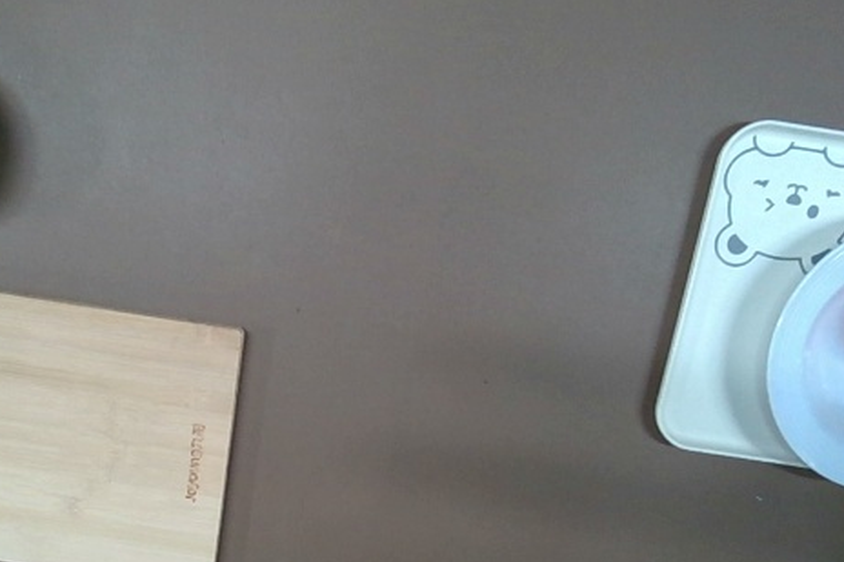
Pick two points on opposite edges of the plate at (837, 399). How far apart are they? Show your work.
Real size ≈ 19.3 cm
Edge pixels: (835, 250), (835, 481)
Size in pixels = 481 - 250 = 231 px
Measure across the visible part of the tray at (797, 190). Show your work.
Real size ≈ 26.9 cm
Edge pixels: (743, 457), (824, 129)
Size in pixels = √((824 - 743)² + (457 - 129)²) = 338 px
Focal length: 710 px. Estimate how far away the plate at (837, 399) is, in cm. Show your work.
Distance = focal length × real size / size in pixels = 710 × 19.3 / 231 = 59.3 cm
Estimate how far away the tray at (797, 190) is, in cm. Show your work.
Distance = focal length × real size / size in pixels = 710 × 26.9 / 338 = 56.5 cm
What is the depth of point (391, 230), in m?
0.57
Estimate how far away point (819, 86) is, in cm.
54.2
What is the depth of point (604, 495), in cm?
60.8
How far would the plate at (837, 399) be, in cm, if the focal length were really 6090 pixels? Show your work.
Distance = focal length × real size / size in pixels = 6090 × 19.3 / 231 = 508.8 cm
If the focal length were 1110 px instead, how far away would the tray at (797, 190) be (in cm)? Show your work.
Distance = focal length × real size / size in pixels = 1110 × 26.9 / 338 = 88.3 cm
